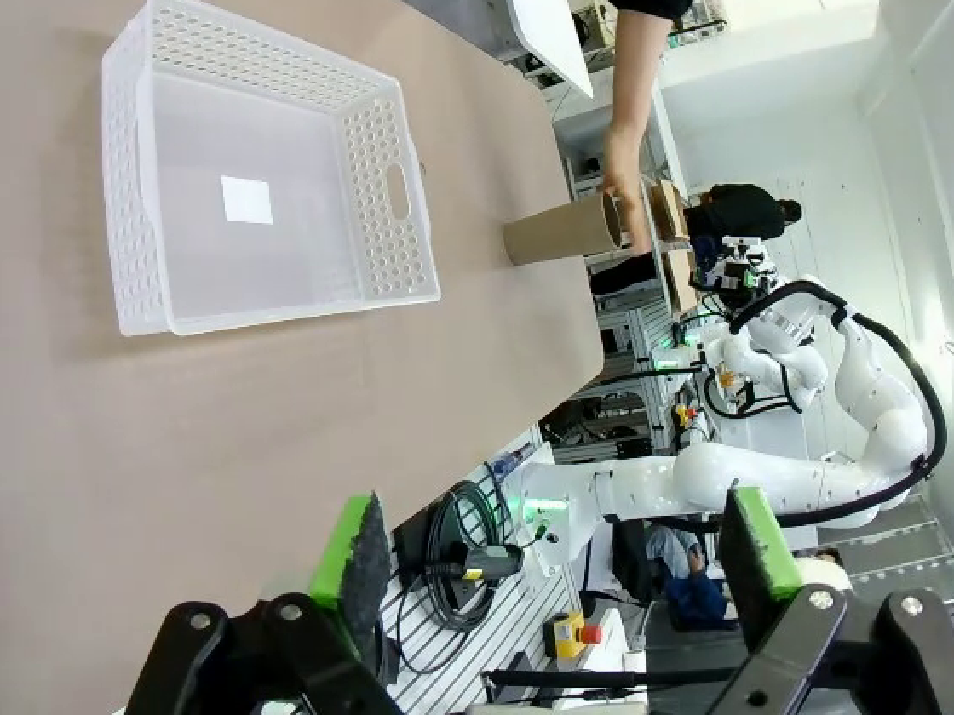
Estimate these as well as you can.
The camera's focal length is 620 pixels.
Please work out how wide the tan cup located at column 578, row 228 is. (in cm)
That'd be about 7.2 centimeters.

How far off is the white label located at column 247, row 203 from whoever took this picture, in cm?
Approximately 43.3 centimeters.

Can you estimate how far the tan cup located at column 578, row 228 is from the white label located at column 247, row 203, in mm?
Looks like 494 millimeters.

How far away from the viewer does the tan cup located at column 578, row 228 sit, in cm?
It's about 84.1 centimeters away.

